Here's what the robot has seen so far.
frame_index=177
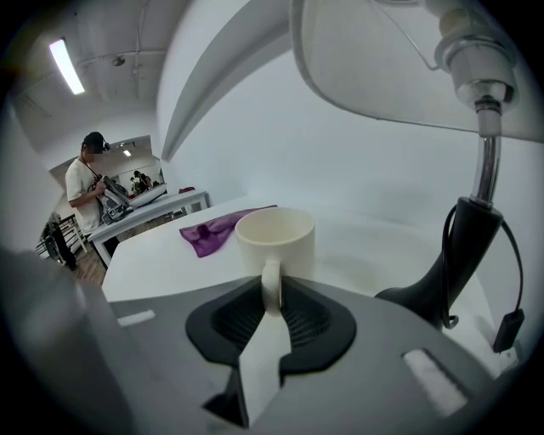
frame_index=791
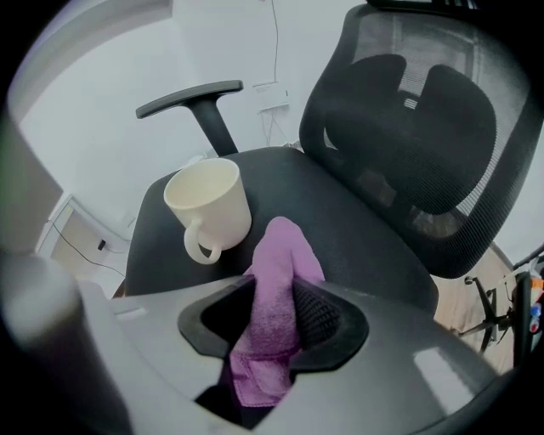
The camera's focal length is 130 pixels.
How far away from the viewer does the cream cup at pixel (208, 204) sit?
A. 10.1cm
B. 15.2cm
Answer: A
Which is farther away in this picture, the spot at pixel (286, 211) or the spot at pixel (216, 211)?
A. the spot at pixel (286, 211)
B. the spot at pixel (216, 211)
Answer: A
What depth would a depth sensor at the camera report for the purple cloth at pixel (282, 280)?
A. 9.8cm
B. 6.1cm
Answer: A
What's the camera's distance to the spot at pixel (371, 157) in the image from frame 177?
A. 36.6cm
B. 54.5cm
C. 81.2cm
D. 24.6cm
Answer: D
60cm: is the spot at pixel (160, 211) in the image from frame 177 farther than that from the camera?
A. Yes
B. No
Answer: A
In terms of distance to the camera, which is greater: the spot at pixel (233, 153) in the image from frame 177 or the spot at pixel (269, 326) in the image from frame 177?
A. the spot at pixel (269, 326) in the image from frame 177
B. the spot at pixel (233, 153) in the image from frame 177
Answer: B
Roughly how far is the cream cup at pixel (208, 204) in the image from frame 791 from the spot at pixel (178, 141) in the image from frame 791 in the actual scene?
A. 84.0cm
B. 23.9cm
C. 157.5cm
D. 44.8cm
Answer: A
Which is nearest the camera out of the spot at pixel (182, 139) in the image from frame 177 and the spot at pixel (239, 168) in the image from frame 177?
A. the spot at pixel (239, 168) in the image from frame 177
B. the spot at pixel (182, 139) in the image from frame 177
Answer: A
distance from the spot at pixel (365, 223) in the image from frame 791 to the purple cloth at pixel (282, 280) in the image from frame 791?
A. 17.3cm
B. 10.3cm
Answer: A
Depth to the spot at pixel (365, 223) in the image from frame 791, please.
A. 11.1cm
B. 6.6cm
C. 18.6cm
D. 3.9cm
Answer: C
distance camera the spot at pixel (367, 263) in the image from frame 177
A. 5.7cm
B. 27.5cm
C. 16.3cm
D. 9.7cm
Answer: C
